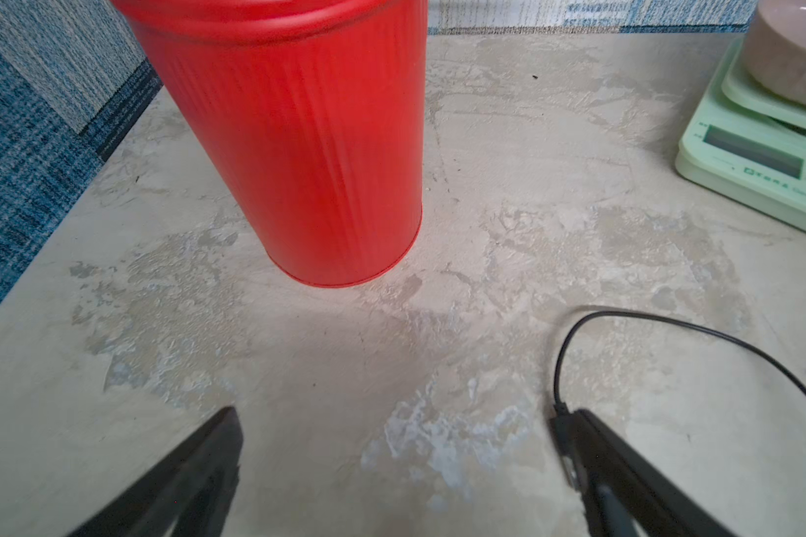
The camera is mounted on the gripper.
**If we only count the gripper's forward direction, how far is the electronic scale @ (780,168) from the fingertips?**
13.9 cm

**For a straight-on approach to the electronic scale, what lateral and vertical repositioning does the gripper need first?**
Right 23.1 cm, then up 3.1 cm

